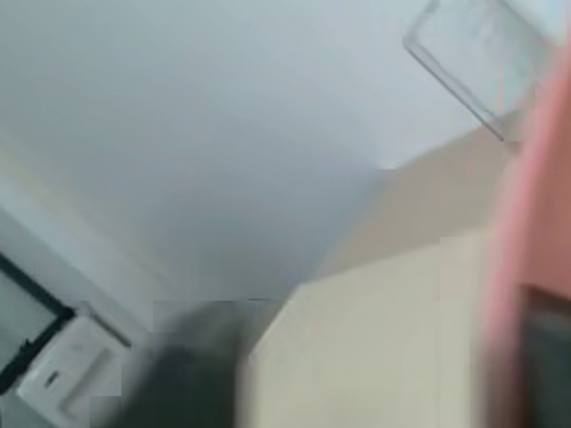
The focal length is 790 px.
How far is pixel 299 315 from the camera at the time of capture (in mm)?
901

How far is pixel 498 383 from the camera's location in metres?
0.085

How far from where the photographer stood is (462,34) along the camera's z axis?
0.791m

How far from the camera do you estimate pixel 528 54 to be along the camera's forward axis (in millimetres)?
760

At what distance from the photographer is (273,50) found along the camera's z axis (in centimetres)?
97.3

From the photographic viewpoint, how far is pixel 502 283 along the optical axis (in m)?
0.090

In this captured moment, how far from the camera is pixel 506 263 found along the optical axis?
0.299ft

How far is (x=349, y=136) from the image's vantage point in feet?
3.328

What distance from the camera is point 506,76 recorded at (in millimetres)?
802
